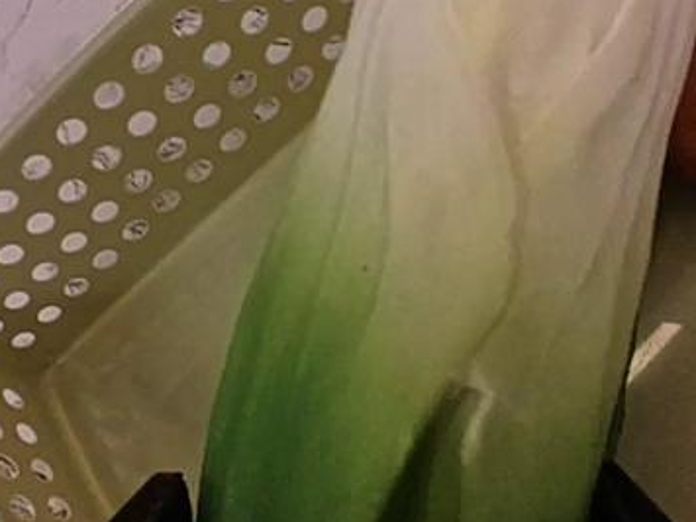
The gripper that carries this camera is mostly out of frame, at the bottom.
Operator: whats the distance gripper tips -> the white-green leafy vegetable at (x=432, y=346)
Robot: Approx. 3.8 cm
